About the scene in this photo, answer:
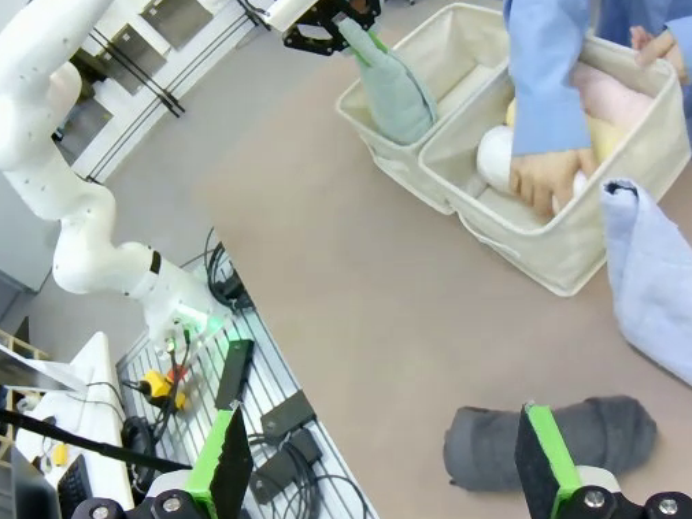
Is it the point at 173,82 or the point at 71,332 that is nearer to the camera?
the point at 71,332

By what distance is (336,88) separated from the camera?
1.06m

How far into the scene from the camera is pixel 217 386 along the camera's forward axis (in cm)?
100.3

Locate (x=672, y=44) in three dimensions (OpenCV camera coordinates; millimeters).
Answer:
(359, -247, 435)

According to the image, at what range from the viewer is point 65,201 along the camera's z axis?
817 mm

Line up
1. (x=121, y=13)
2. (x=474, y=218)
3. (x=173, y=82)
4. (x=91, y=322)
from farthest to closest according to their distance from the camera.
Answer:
(x=173, y=82) → (x=121, y=13) → (x=91, y=322) → (x=474, y=218)

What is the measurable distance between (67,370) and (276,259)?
76.4 cm

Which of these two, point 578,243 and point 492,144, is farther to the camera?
point 492,144

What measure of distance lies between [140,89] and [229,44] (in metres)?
0.87

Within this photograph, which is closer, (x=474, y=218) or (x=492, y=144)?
(x=474, y=218)

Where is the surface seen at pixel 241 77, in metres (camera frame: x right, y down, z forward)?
(-0.800, -1.389, 3.575)

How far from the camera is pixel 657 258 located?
0.37 metres

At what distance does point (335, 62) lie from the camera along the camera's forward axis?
3.718ft

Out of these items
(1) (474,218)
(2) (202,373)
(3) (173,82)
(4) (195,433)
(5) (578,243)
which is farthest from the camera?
(3) (173,82)

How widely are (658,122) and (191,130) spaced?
11.788 feet

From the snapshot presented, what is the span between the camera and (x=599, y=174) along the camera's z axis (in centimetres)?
44.3

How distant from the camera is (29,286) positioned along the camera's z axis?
4.16 meters

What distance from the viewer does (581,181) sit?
0.51 metres

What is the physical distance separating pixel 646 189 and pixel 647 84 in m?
0.14

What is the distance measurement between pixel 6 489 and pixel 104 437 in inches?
100.99

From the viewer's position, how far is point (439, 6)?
104.83 inches

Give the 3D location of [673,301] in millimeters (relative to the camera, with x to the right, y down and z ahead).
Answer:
(294, 35, 379)

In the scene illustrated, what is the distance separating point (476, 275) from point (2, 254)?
4677 millimetres
